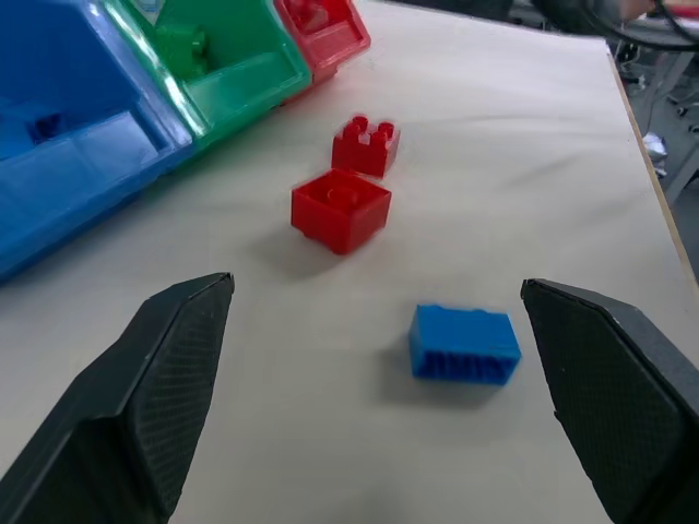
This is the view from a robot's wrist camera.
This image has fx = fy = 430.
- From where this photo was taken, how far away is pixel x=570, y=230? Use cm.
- 22.4 centimeters.
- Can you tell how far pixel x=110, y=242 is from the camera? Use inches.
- 7.2 inches.
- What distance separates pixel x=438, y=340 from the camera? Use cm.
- 13.9 centimeters.
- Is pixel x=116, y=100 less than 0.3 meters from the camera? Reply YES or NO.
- YES.
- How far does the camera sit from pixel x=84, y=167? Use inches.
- 6.0 inches.
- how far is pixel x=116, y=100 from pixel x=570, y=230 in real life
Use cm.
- 22.6 centimeters.
